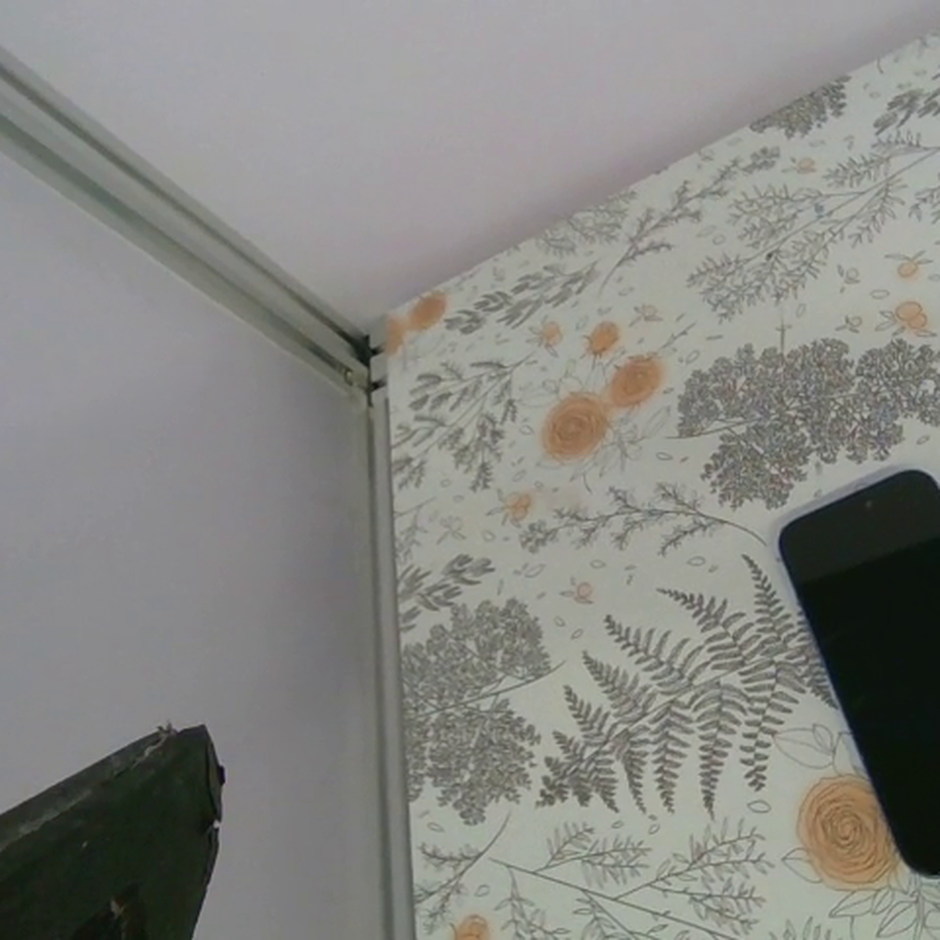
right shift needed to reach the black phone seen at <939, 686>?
Yes.

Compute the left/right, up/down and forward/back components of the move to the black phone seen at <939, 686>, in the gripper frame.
Right 12.4 centimeters, down 13.7 centimeters and forward 18.3 centimeters.

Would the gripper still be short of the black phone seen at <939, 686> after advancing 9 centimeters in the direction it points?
Yes.

